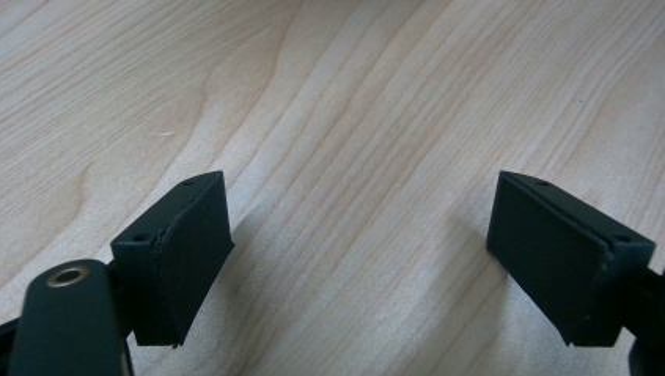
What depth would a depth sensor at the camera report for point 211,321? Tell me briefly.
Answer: Depth: 0.091 m.
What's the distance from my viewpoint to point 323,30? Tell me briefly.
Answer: Estimated at 0.142 m.
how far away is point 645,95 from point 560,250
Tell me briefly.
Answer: 0.106 m or so.
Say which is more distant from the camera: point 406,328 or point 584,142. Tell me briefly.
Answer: Farther: point 584,142
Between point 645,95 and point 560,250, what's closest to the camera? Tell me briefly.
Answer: Point 560,250, I think.
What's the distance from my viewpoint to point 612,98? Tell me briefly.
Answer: That's 0.127 m.
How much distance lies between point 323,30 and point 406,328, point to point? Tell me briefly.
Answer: Roughly 0.117 m.
